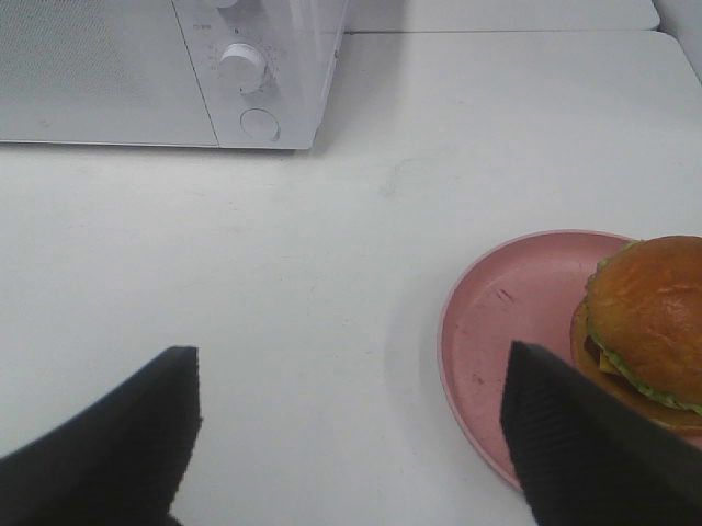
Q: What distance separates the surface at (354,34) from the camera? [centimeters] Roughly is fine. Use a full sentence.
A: The distance from the camera to the surface at (354,34) is 69 centimeters.
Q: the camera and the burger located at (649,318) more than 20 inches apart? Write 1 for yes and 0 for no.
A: 0
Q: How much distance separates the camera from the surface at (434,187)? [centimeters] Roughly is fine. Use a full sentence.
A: From the viewpoint of this photo, the surface at (434,187) is 50 centimeters away.
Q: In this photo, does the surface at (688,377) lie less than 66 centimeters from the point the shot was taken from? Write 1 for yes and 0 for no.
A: 1
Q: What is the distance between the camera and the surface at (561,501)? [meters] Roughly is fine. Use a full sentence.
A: Relative to the camera, the surface at (561,501) sits at a depth of 0.09 meters.
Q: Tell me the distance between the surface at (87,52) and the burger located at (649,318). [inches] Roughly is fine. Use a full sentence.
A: The surface at (87,52) and the burger located at (649,318) are 19 inches apart.
